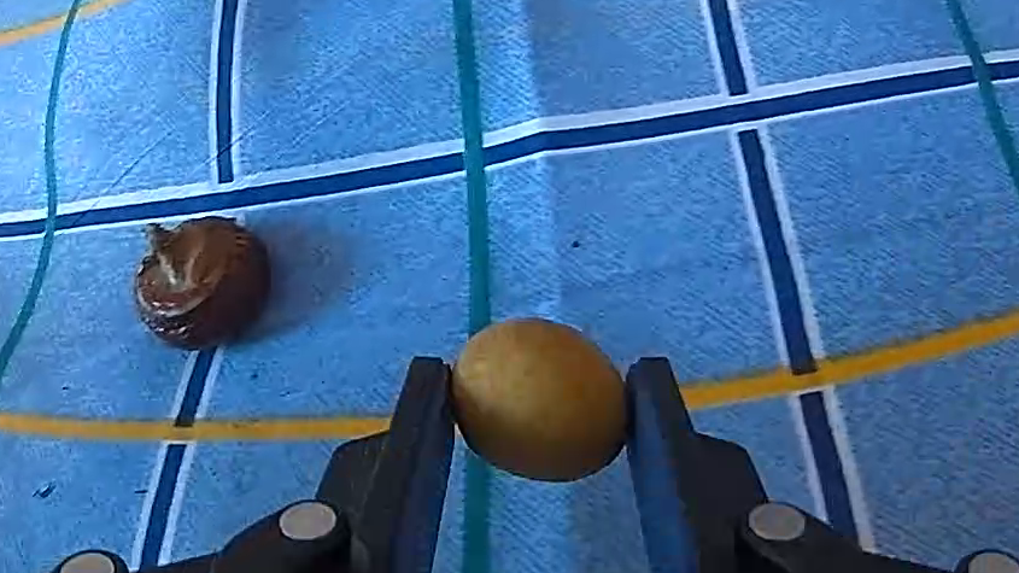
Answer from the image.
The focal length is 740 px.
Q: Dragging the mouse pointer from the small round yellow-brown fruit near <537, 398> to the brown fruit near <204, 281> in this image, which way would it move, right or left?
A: Left
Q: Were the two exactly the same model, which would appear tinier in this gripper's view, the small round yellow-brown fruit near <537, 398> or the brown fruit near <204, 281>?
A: The brown fruit
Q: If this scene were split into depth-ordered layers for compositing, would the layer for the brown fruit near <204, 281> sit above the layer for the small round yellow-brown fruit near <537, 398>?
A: No
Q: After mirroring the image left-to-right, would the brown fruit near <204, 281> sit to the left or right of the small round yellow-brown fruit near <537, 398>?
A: Right
